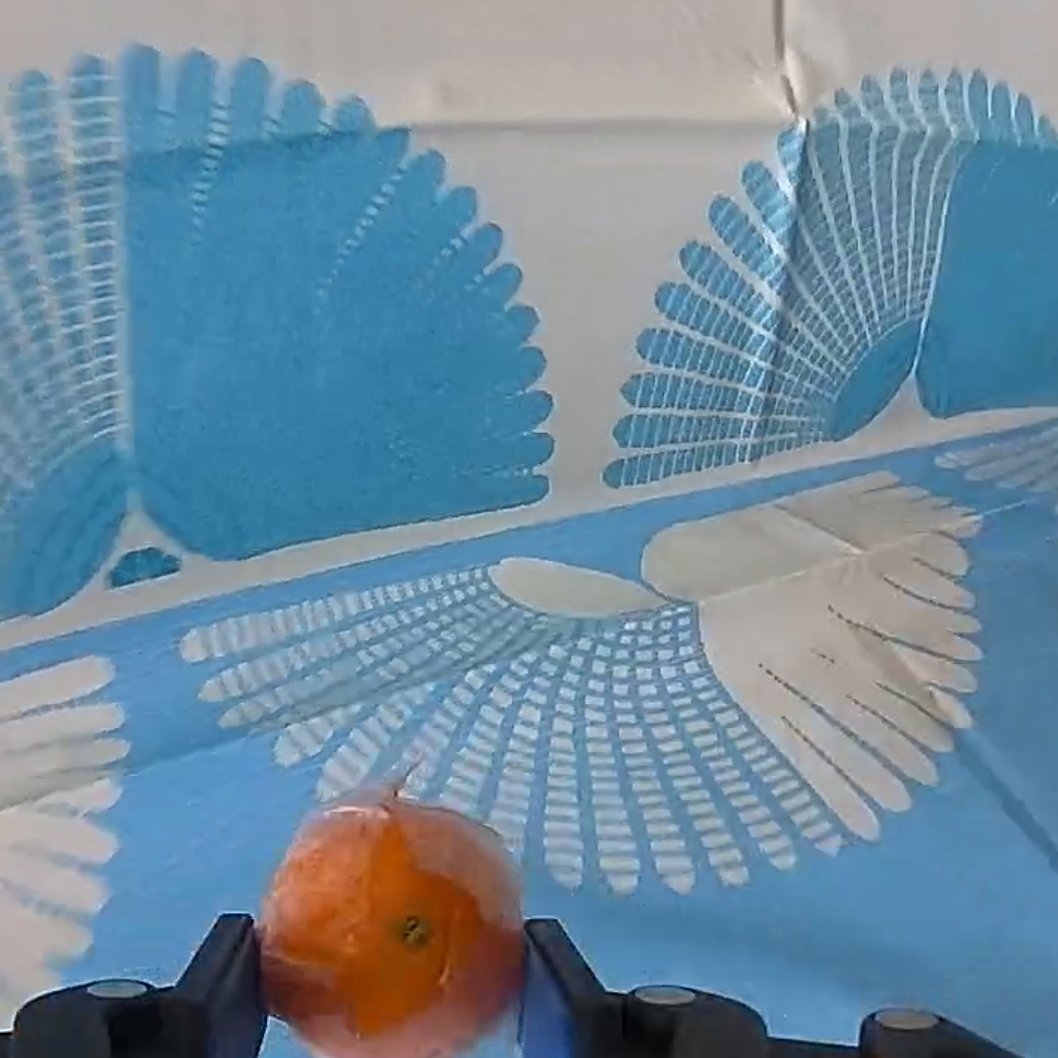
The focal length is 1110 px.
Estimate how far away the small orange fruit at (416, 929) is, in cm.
14.0
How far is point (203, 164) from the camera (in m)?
0.27
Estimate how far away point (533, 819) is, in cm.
29.9
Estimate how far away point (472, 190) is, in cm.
29.7
